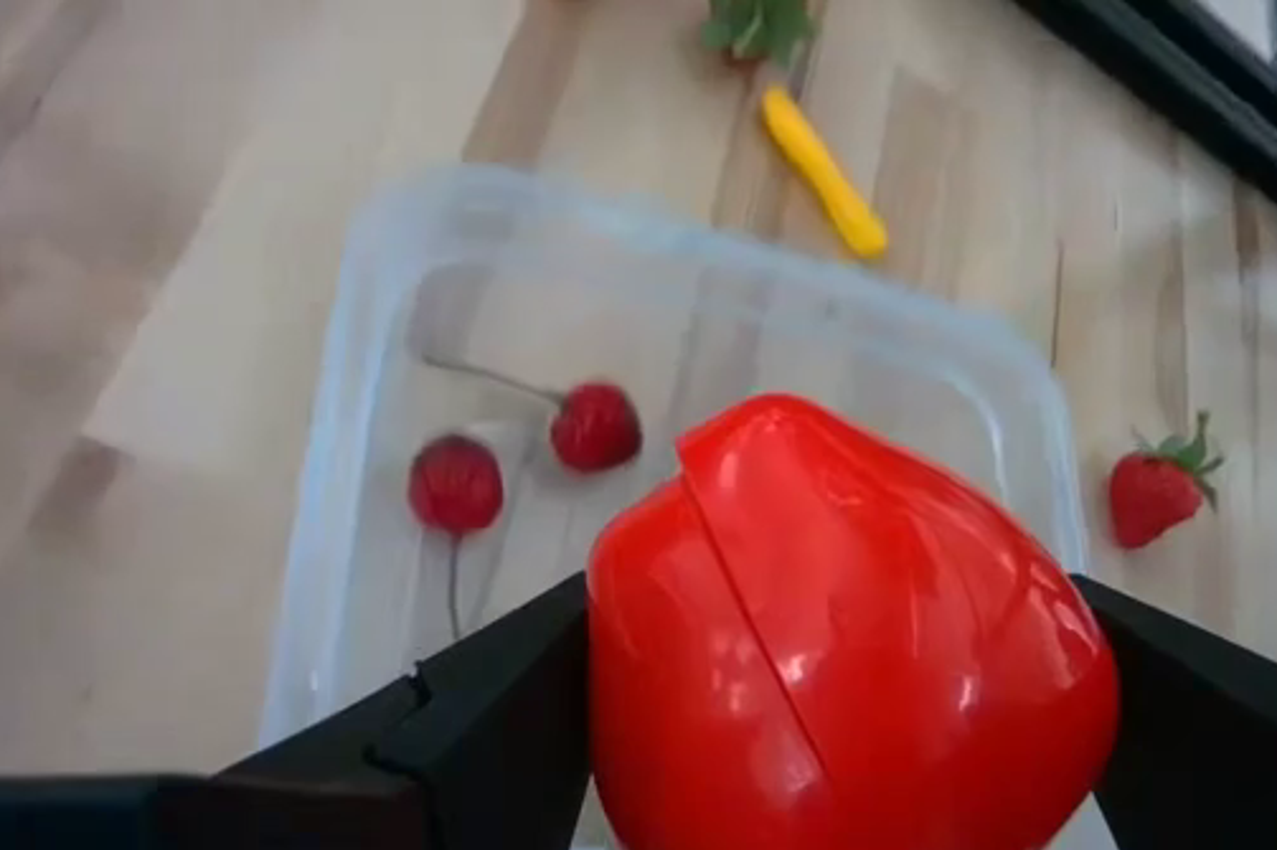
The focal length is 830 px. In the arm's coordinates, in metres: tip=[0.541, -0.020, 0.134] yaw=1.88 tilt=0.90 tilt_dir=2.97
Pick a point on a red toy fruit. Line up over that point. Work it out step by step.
Red toy fruit: pixel (851, 673)
Spot straight below the gripper: (829, 608)
Offset right in the image ≈ -0.016 m (measured parallel to the ground, though from here the point appears right of the landing spot)
Offset up in the image ≈ -0.014 m
Image right, in the arm's axes = (cos(yaw), sin(yaw)) = (cos(1.88), sin(1.88)) = (-0.304, 0.953)
Image up, in the arm's axes = (-sin(yaw), cos(yaw)) = (-0.953, -0.304)
Move = offset right · image right + offset up · image up = -0.016 · (-0.304, 0.953) + (-0.014) · (-0.953, -0.304) = (0.018, -0.011) m
New position = tip + move = (0.541, -0.020) + (0.018, -0.011) = (0.559, -0.031) m
Length of the move = √(0.018² + (-0.011)²) = 0.021 m
Already lined up (within 0.02 m)? 0.021 ≥ 0.02, so no
